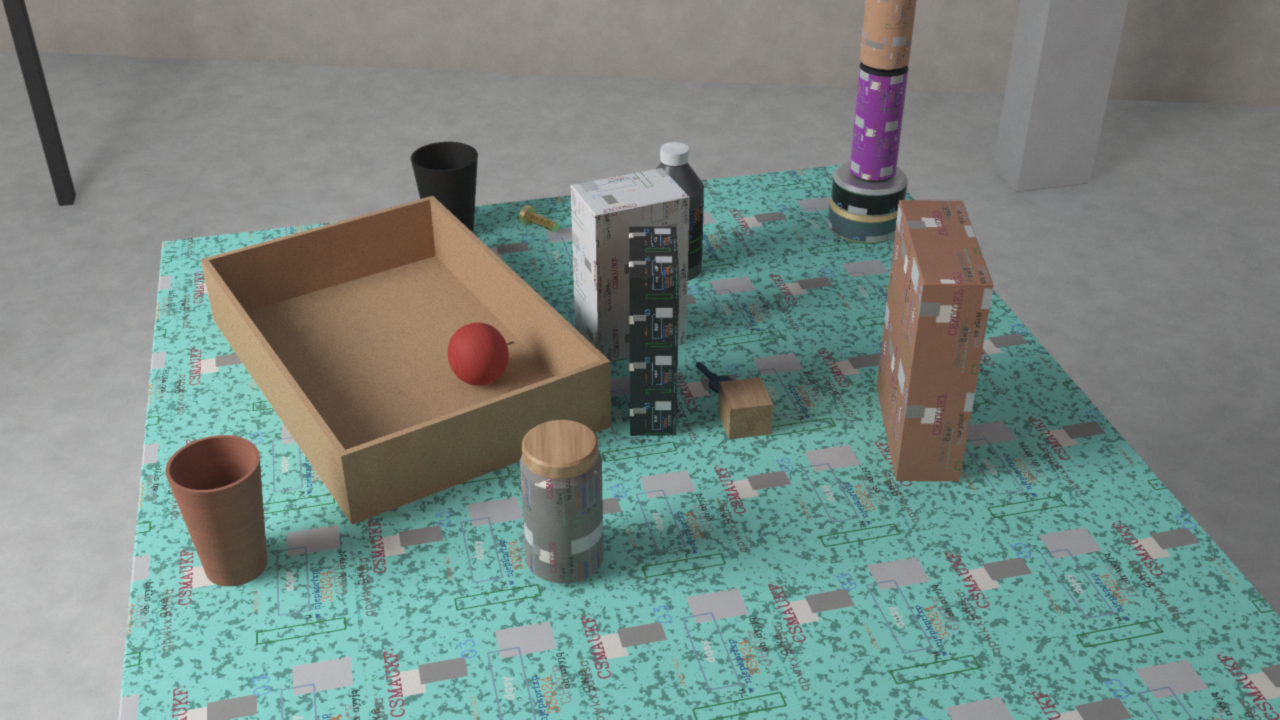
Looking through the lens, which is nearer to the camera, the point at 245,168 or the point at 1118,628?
the point at 1118,628

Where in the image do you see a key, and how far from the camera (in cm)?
[712, 377], 133.4 cm

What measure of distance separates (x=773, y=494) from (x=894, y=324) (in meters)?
0.191

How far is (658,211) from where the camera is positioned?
1.286 m

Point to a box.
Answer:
[932, 339]

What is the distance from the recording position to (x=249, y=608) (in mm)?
1078

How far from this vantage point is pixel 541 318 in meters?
1.322

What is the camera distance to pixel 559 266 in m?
1.516

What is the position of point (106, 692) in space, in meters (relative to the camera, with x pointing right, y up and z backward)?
(-0.771, -0.480, -1.951)

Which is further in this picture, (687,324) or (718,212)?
(718,212)

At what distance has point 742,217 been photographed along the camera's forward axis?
161.0cm

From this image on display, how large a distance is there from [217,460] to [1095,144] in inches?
102.68

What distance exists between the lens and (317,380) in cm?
133.0

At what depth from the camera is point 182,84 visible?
375.4 cm

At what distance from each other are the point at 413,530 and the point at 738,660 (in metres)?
0.307

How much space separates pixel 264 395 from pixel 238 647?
1.095 ft

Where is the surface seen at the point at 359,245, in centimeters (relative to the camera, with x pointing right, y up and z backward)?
(-30.5, 12.4, -146.8)

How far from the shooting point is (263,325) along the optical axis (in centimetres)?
141.1

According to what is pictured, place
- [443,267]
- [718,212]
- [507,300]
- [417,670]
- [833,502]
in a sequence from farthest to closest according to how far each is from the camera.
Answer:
[718,212] → [443,267] → [507,300] → [833,502] → [417,670]
